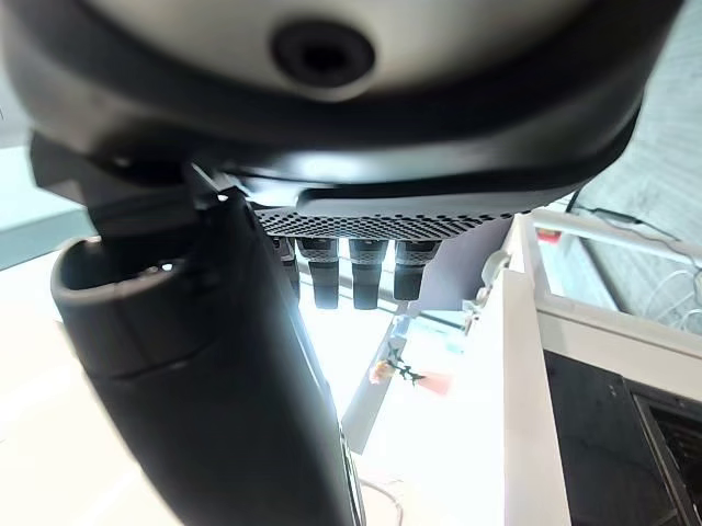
sensor-to-surface at (433,237) distance: 10.1cm
farther from viewpoint the surface at (425,65) vs the surface at (369,217): The surface at (369,217)
depth reading for the surface at (355,299): 19.2cm
the surface at (101,213) camera distance: 5.0cm
distant one of the surface at (272,220), the surface at (679,393): The surface at (679,393)
the surface at (425,65) ↔ the surface at (679,393) distance: 45.0cm
distance from the surface at (272,220) to the surface at (355,299): 11.5cm
